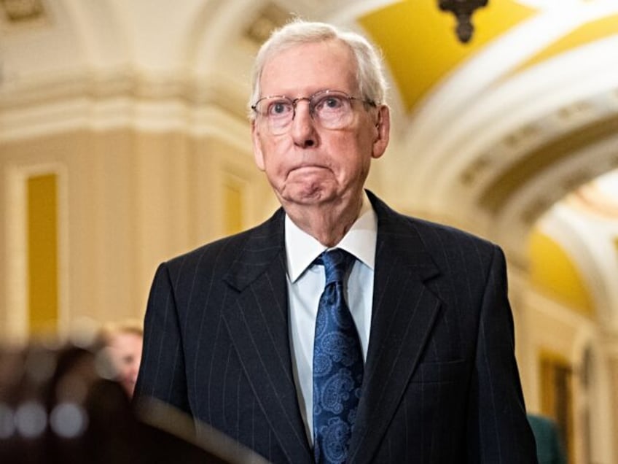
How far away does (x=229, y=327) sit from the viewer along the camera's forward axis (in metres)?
2.60

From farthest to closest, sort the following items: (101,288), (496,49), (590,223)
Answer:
(590,223) → (496,49) → (101,288)

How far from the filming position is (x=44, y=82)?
10625 mm

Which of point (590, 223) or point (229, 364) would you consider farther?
point (590, 223)

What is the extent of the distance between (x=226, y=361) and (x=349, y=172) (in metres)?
0.41

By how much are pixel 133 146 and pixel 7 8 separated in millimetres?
1361

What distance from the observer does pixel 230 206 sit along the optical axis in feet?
37.4

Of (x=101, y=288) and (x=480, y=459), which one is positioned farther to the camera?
(x=101, y=288)

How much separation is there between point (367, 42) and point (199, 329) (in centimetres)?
63

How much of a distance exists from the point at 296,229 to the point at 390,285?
0.22 metres

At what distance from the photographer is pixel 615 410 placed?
27953mm

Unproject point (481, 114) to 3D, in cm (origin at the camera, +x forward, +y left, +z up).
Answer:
(1490, -180, 122)

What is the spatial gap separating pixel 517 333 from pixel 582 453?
8.87 meters

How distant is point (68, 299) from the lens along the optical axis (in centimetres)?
1043

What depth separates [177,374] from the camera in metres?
2.58

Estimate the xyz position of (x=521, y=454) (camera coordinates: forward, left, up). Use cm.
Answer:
(257, -38, -40)

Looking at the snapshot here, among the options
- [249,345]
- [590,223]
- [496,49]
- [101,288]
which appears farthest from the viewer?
[590,223]

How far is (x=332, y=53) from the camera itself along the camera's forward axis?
2.63 metres

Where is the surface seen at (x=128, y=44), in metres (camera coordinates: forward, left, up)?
(10.57, 1.34, 1.39)

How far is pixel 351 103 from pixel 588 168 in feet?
49.5

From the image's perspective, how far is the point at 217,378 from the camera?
254cm

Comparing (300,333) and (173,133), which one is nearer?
(300,333)

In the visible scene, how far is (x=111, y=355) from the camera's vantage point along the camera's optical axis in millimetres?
930
